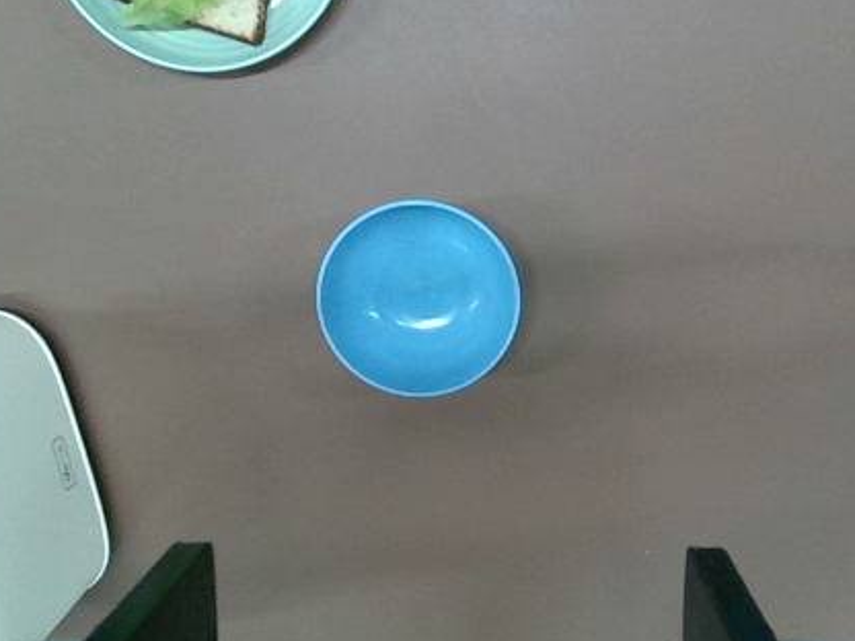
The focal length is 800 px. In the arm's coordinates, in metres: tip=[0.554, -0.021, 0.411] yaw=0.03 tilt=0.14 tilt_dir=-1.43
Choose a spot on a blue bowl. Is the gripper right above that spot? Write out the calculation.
Blue bowl: pixel (418, 294)
Going straight down, the gripper lands at: (479, 231)
Offset right in the picture ≈ -0.046 m
Offset up in the picture ≈ -0.052 m
Picture right, in the arm's axes = (cos(yaw), sin(yaw)) = (cos(0.03), sin(0.03)) = (1.000, 0.030)
Picture up, in the arm's axes = (-sin(yaw), cos(yaw)) = (-0.030, 1.000)
Move = offset right · picture right + offset up · picture up = -0.046 · (1.000, 0.030) + (-0.052) · (-0.030, 1.000) = (-0.044, -0.053) m
Target = tip + move = (0.554, -0.021) + (-0.044, -0.053) = (0.510, -0.074) m
Distance to move = √((-0.044)² + (-0.053)²) = 0.069 m
Lined up (within 0.02 m)? 0.069 ≥ 0.02, so no
